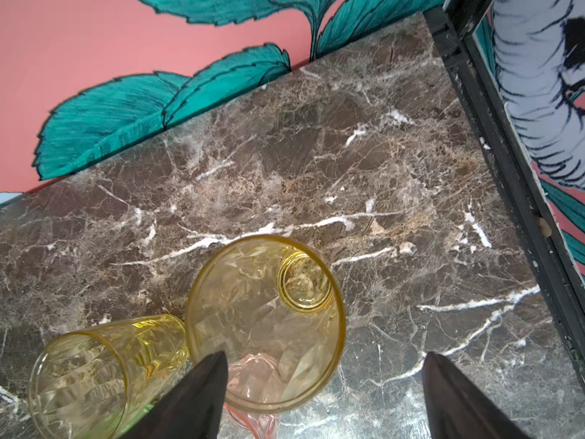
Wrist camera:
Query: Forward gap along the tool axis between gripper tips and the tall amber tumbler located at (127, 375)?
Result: Roughly 2.2 in ahead of the tips.
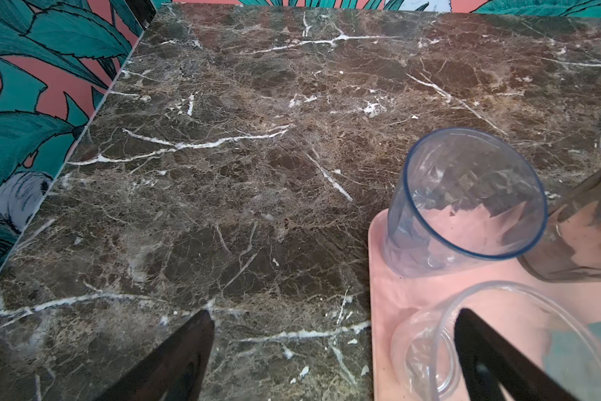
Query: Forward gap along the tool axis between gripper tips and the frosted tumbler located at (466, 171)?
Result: Roughly 4.0 in ahead of the tips.
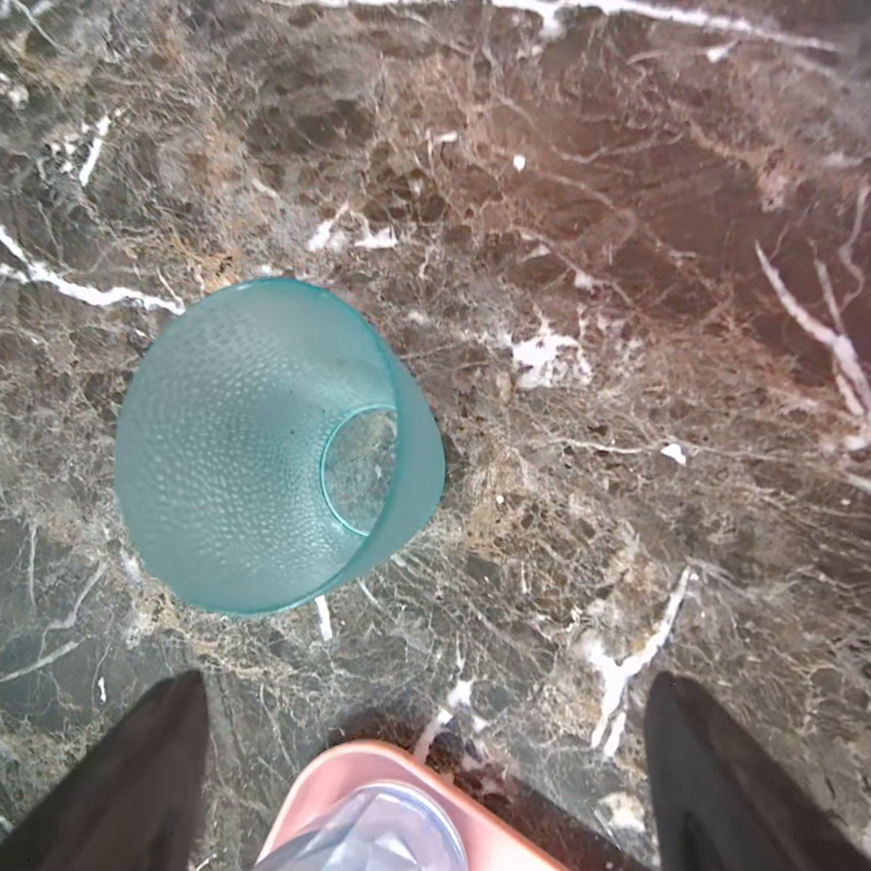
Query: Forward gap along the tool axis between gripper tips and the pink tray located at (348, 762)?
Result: Roughly 3.2 in ahead of the tips.
